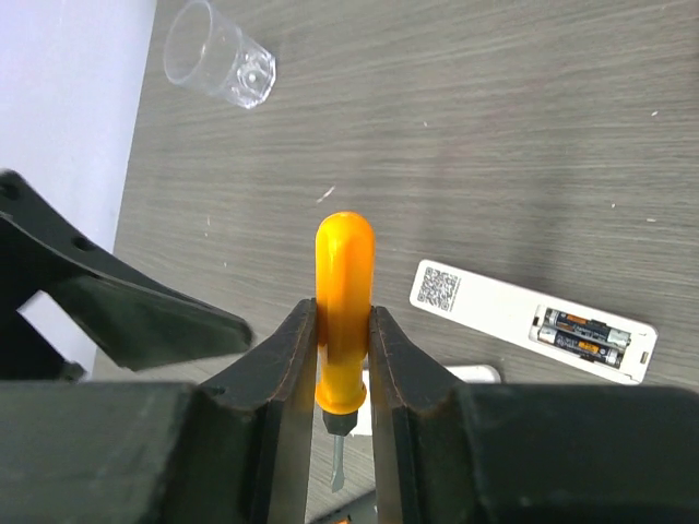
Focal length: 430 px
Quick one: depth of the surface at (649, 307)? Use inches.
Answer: 9.6
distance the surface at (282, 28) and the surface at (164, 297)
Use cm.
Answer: 39.4
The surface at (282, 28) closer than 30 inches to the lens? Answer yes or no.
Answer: Yes.
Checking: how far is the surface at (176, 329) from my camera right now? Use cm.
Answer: 18.3
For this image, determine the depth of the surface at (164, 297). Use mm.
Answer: 177
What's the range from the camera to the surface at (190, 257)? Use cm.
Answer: 53.0
